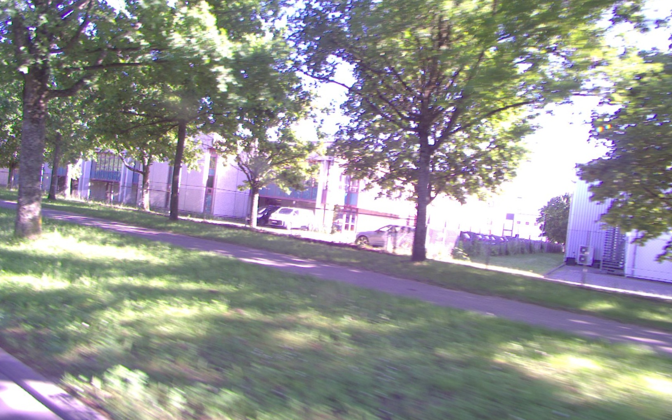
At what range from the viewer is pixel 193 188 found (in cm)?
4025

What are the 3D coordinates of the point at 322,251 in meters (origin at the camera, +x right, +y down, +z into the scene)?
(-0.44, 1.35, 13.65)

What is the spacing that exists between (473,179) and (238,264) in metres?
11.3

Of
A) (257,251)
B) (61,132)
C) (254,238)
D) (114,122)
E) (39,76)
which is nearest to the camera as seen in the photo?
(39,76)

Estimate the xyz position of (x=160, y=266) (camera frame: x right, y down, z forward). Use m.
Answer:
(-3.37, 1.05, 8.00)

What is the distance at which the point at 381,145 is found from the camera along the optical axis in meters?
17.6

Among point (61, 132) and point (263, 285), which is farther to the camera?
point (61, 132)

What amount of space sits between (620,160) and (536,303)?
6.54 meters

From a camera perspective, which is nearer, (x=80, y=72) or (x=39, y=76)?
(x=80, y=72)

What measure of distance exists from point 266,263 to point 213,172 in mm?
31910

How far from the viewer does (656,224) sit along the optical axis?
12.9 metres

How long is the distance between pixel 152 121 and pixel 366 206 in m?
23.6

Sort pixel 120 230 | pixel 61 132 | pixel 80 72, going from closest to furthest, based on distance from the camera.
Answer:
pixel 80 72, pixel 120 230, pixel 61 132

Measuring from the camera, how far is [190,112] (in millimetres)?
19896

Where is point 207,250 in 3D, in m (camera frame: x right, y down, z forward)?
(-3.47, 1.08, 11.27)

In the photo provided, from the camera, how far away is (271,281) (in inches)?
299

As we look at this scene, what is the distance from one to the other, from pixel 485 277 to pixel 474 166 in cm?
802

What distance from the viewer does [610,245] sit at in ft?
92.7

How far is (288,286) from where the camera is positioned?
7.18m

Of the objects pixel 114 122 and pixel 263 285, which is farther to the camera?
pixel 114 122

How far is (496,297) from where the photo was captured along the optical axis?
8645 mm

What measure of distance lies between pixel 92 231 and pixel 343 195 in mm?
27760

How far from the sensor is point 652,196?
47.7 ft
